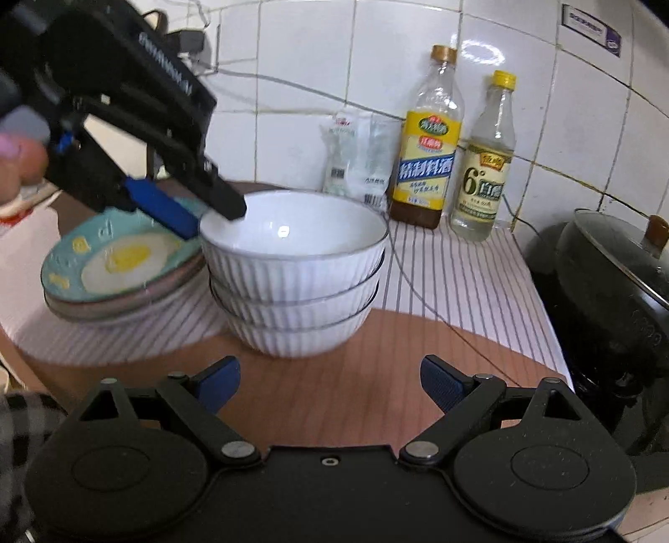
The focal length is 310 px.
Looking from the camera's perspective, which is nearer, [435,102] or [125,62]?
[125,62]

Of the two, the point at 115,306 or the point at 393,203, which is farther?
the point at 393,203

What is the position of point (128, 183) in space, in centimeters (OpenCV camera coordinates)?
(-12.3, -6.4, 15.5)

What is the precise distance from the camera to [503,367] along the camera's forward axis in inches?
9.68

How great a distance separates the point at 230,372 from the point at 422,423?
0.152 metres

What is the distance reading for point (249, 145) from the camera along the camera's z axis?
1.649 feet

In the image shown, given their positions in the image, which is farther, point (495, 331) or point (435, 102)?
point (435, 102)

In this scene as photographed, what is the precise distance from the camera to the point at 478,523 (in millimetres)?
35

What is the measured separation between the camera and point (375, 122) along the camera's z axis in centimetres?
41.9

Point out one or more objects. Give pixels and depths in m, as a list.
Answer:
- bowls (295, 276): 0.153 m
- worktop (376, 376): 0.236 m

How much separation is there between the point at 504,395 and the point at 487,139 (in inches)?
15.07

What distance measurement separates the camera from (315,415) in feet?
0.672

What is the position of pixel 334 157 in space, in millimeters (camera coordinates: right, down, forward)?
(8, -197, 440)

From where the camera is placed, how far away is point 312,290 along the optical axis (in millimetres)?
161

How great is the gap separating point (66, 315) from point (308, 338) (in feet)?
0.684

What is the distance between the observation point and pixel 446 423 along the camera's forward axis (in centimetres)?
6.6

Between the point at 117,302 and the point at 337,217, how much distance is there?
7.22 inches

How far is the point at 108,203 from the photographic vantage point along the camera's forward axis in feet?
0.502
